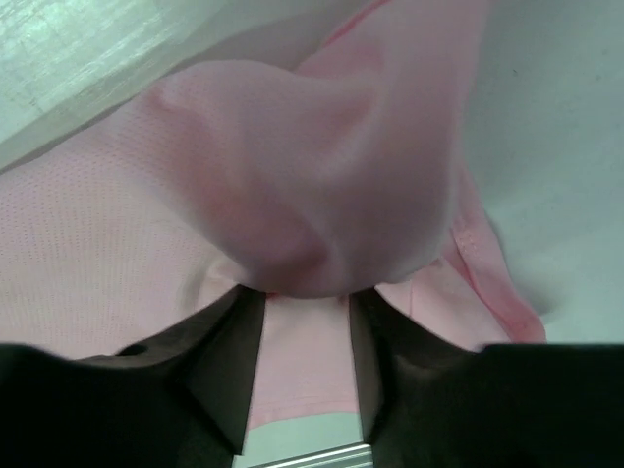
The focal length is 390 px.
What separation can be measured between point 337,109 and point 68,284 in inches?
4.71

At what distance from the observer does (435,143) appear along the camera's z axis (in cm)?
10.2

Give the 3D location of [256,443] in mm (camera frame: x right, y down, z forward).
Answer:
(-41, 156, 287)

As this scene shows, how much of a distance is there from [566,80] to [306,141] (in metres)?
0.074

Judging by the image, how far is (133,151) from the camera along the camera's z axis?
10.1 cm

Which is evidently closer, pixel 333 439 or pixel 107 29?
pixel 107 29

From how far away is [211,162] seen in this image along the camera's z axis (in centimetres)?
10.4

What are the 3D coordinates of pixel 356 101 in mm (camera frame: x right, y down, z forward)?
(11, -33, 95)

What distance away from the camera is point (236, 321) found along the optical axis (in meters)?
0.099

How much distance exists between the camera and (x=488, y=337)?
0.179m

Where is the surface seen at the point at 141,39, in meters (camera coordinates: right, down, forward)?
(-0.040, -0.046, 0.091)

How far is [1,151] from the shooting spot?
0.110 metres

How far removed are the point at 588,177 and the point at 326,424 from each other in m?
0.221

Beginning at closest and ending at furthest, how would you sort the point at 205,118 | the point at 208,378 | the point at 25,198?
the point at 208,378 < the point at 205,118 < the point at 25,198

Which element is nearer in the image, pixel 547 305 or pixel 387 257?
pixel 387 257

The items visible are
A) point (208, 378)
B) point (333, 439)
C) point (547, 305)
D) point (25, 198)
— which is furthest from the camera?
point (333, 439)

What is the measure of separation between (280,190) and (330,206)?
15 millimetres

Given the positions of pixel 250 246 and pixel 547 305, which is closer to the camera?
pixel 250 246

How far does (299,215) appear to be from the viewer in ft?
0.367

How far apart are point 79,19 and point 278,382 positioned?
175 millimetres

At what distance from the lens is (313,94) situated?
0.309 ft

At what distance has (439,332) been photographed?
6.98 inches
